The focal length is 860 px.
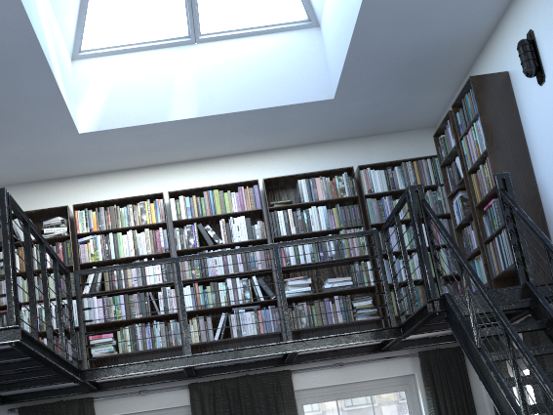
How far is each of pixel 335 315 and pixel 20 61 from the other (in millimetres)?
3569

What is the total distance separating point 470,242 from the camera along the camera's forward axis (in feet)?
23.8

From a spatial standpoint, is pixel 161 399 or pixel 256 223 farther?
pixel 256 223

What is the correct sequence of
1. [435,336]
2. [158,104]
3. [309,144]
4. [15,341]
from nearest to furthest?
1. [15,341]
2. [158,104]
3. [435,336]
4. [309,144]

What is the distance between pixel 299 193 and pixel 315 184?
0.57ft

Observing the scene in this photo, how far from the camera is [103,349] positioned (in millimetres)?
7591

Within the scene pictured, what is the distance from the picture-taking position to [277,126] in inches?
314

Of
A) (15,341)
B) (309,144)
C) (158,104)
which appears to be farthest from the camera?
(309,144)

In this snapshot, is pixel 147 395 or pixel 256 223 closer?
pixel 147 395

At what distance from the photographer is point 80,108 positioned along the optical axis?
24.3 ft

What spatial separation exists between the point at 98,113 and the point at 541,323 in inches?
157

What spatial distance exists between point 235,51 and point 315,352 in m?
2.78

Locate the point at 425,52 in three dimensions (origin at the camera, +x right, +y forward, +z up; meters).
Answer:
(1.17, 7.00, 1.22)

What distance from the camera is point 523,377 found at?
5.22 m

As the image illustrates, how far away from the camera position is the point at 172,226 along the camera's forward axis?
27.0 feet

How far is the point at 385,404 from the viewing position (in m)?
8.00

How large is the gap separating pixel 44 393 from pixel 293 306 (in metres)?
2.39

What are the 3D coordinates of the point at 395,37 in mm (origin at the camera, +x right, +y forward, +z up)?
(889, 6657, 1277)

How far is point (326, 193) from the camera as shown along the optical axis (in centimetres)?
813

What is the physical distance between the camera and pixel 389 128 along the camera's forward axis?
27.9 feet

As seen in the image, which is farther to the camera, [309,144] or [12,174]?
[309,144]

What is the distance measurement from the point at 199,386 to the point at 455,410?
2.28 metres

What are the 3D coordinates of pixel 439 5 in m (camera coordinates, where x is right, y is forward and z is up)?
(1.15, 6.29, 1.43)
